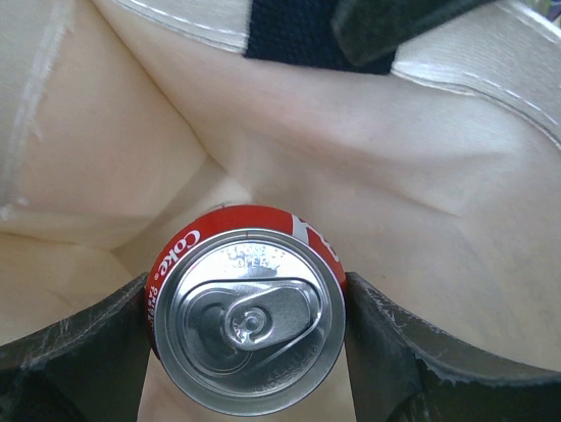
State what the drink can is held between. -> The can is held between two black gripper fingers.
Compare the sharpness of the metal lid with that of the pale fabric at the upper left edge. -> The metal lid is fairly sharp, while the fabric at the upper left edge is blurry.
What's the distance from my viewpoint to the red Coke can near x=246, y=320? A rough figure will do. Use a full sentence. -> From the viewpoint of this photo, the red Coke can near x=246, y=320 is 4 inches away.
Guess how far the point at x=197, y=310 is from the lens. A rough figure will do. Use a full sentence. -> The point at x=197, y=310 has a depth from the camera of 4 inches.
Which one is closer to the lens, the point at x=177, y=285 or the point at x=218, y=189, in this image? Use a full sentence. -> In this photo, of the point at x=177, y=285 and the point at x=218, y=189, the one closer to the camera is the point at x=177, y=285.
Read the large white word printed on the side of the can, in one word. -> Coke
How far off is the point at x=501, y=17 from whoever took this picture? A rough figure will do. Use a full sentence. -> Along the camera's viewing axis, the point at x=501, y=17 is 3 inches out.
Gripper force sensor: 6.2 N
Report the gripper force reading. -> 6.2 N
